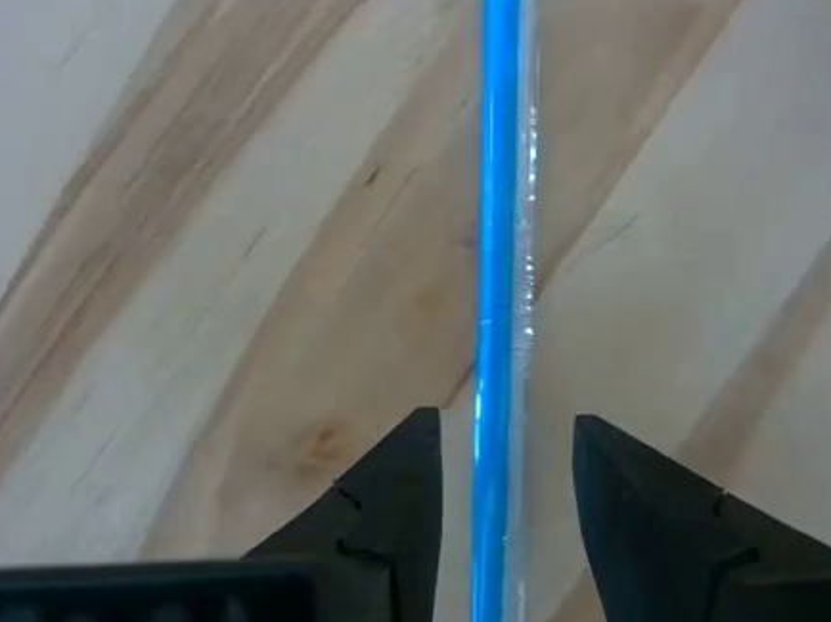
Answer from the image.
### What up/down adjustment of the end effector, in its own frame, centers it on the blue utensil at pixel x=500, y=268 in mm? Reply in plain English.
Target offset 25 millimeters up.

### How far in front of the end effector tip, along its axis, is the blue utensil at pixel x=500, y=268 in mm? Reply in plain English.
22 millimeters or so.

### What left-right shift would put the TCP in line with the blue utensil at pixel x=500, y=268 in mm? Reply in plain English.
Should be 2 millimeters left.

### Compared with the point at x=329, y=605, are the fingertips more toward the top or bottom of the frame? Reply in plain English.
The fingertips are nearer the top of the frame than the point at x=329, y=605.

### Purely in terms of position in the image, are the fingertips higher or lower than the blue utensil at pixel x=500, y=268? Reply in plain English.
The fingertips are lower in the image.

